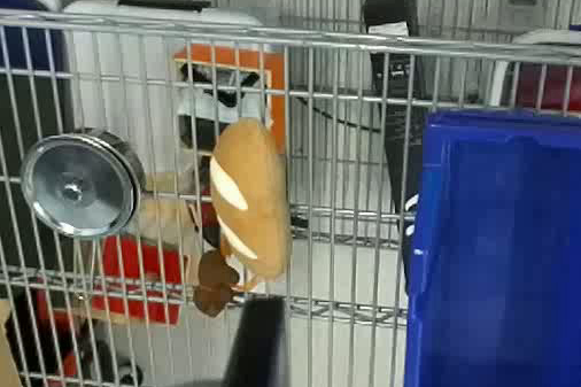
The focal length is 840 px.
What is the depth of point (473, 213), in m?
0.677
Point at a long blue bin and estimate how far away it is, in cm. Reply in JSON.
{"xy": [518, 304], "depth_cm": 71.1}
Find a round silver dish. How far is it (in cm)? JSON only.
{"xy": [82, 183], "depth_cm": 70.9}
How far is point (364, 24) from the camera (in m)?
1.272
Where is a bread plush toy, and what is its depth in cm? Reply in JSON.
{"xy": [252, 196], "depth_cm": 65.2}
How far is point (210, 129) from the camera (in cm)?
108.9
